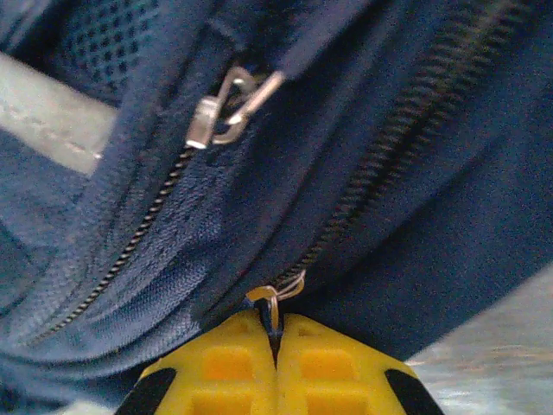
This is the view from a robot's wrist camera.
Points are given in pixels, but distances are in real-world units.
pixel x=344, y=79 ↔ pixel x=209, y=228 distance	4.6 centimeters
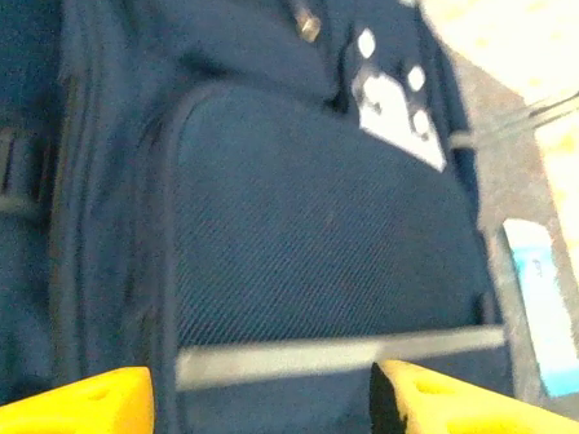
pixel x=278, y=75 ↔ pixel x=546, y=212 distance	54.9 centimeters
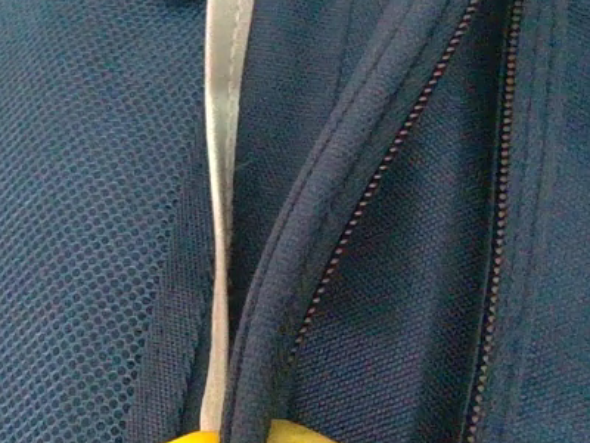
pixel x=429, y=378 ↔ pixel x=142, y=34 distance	9.5 centimeters
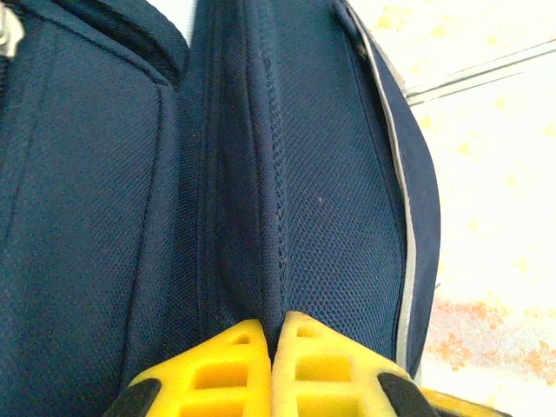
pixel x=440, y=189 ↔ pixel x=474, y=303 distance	20.8 centimeters
